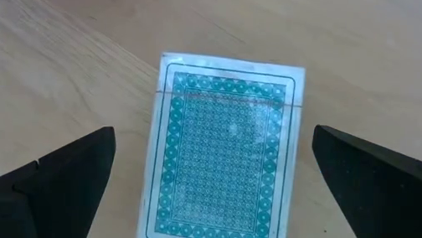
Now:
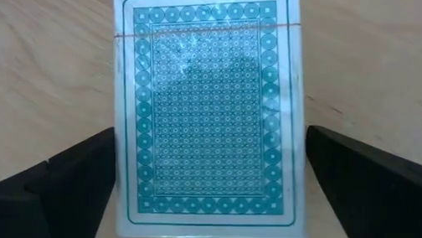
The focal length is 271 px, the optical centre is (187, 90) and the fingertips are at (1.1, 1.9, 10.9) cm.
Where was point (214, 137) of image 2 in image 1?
[222, 182]
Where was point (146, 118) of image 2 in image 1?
[171, 159]
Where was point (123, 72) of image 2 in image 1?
[159, 120]
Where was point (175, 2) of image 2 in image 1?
[208, 73]
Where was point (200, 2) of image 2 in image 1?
[227, 76]
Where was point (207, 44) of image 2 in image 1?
[227, 110]
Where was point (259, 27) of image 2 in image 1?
[269, 103]
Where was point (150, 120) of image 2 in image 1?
[174, 161]
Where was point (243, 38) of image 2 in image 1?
[256, 110]
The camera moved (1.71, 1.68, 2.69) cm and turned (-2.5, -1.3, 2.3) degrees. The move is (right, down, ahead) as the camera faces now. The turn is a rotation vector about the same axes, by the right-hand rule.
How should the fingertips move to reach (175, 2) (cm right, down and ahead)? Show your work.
Same point in image 1: (208, 73)
Lens distortion: small
Corrected for the turn = (208, 73) rotated by (2.5, 1.3, -2.3) degrees = (213, 60)
Shift in y = 60 - 2 = 58 px
Pixels from centre = 60 - 90 = -30 px
Depth = (focal length × move down - pixels from centre × move ahead) / shift = (271 × 1.68 - (-30) × 2.69) / 58 = (455.28 - (-80.7)) / 58 = 535.98 / 58 = 9.2 cm
Right of the camera = (x - centre x) × depth / focal length = (175 - 187) × 9.2 / 271 = -0.4 cm
Down from the camera = (y - centre y) × depth / focal length = (2 - 90) × 9.2 / 271 = -3.0 cm
From the fingertips = (right, down, depth) - fingertips = (-0.4, -3.0, 9.2) - (1.1, 1.9, 10.9) = (-1.5, -4.9, -1.7) cm
Would the fingertips close on that exact spot? no
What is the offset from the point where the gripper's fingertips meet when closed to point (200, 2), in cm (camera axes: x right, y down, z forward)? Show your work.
Same point in image 1: (227, 76)
Lens distortion: small
Corrected for the turn = (227, 76) rotated by (2.5, 1.3, -2.3) degrees = (233, 62)
Shift in y = 62 - 2 = 60 px
Pixels from centre = 62 - 90 = -28 px
Depth = (focal length × move down - pixels from centre × move ahead) / shift = (271 × 1.68 - (-28) × 2.69) / 60 = (455.28 - (-75.32)) / 60 = 530.6 / 60 = 8.8 cm
Right of the camera = (x - centre x) × depth / focal length = (200 - 187) × 8.8 / 271 = 0.4 cm
Down from the camera = (y - centre y) × depth / focal length = (2 - 90) × 8.8 / 271 = -2.9 cm
From the fingertips = (right, down, depth) - fingertips = (0.4, -2.9, 8.8) - (1.1, 1.9, 10.9) = (-0.7, -4.8, -2.1) cm
Would the fingertips close on that exact spot? no
